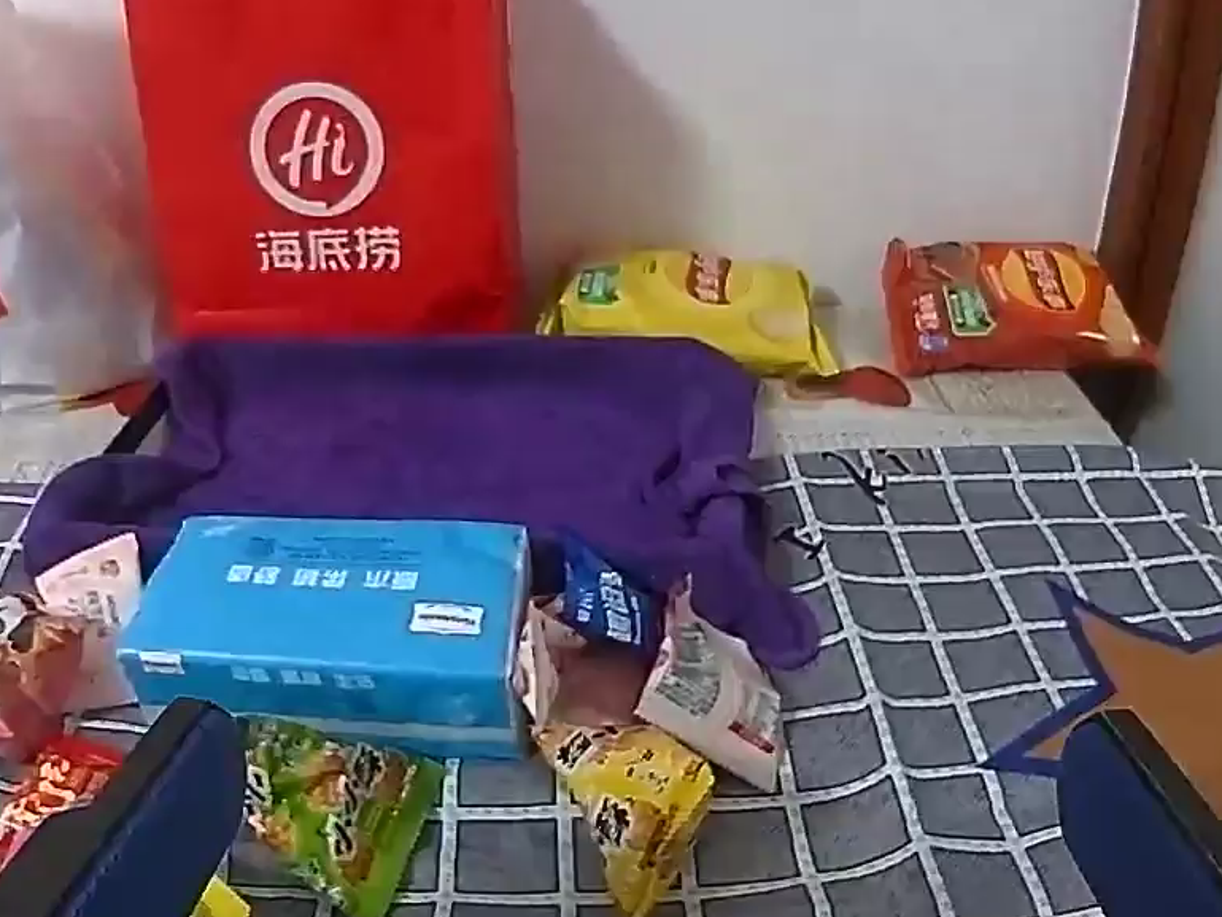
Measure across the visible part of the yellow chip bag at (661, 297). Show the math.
Physical size ≈ 16.1 cm
Edges: (570, 280), (821, 329)
Size in the image = √((821 − 570)² + (329 − 280)²) = 256 px
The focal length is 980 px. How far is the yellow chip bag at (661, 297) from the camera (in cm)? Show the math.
Depth = focal length × physical size ÷ size in the image = 980 × 16.1 ÷ 256 = 61.6 cm
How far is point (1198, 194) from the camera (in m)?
0.649
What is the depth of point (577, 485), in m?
0.501
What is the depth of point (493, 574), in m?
0.371
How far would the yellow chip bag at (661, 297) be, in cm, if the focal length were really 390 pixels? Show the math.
Depth = focal length × physical size ÷ size in the image = 390 × 16.1 ÷ 256 = 24.5 cm
